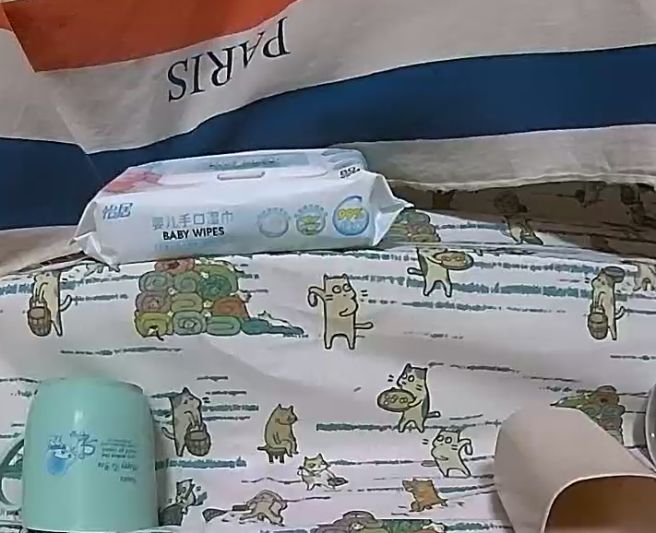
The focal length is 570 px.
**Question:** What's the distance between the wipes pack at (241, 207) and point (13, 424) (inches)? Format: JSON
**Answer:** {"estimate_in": 8.8}

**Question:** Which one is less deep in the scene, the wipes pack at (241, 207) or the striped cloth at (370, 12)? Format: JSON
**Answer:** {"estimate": "wipes pack"}

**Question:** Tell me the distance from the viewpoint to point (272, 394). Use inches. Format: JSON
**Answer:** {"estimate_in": 14.6}

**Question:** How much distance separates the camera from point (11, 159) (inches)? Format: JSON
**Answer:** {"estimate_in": 13.8}

